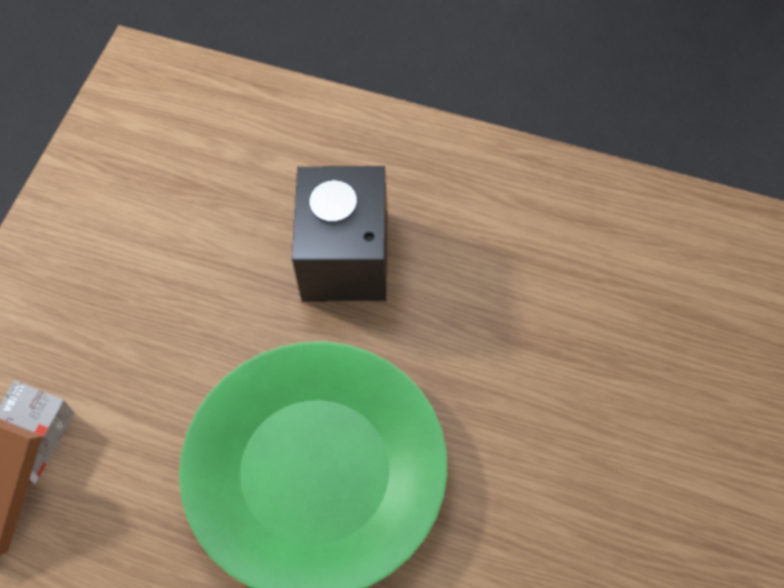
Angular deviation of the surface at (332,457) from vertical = 90 deg
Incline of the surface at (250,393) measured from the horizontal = 23 deg
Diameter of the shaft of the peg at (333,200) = 0.034 m
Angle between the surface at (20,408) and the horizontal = 0 deg
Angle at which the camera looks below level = 63 deg
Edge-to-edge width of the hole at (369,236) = 0.009 m
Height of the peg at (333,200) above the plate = 0.007 m
